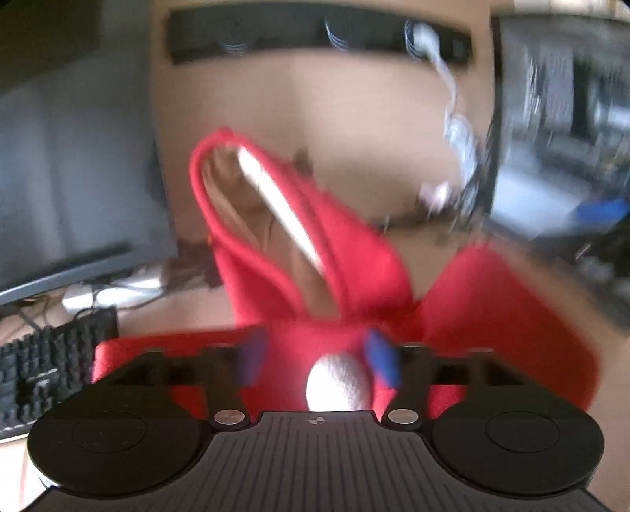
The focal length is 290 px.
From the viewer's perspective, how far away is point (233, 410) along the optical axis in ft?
0.209

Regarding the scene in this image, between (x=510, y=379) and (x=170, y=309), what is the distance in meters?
0.340

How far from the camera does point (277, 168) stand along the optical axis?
236 millimetres

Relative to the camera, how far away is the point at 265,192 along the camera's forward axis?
0.261 meters

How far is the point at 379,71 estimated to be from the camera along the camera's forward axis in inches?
14.32

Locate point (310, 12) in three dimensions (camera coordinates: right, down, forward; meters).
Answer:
(-0.005, -0.320, 0.278)

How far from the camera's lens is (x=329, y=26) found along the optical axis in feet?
0.955

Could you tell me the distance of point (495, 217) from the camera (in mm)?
446

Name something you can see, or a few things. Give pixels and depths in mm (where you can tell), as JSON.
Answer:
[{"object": "black keyboard", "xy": [47, 362]}, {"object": "dark monitor", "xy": [79, 177], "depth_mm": 207}, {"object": "red hooded garment", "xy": [491, 315]}, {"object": "wooden desk", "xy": [354, 117], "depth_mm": 390}]

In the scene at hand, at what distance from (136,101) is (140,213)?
0.108 meters

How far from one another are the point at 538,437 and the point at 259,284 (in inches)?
9.71

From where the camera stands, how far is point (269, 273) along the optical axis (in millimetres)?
273

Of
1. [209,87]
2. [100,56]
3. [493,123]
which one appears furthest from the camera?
[493,123]

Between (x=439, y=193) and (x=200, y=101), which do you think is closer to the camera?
(x=200, y=101)

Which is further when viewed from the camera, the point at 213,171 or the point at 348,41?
the point at 348,41

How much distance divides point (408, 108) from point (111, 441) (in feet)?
1.631

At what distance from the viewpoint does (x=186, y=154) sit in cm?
33.8

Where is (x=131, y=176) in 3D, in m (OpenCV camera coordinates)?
(-0.170, -0.080, 0.230)
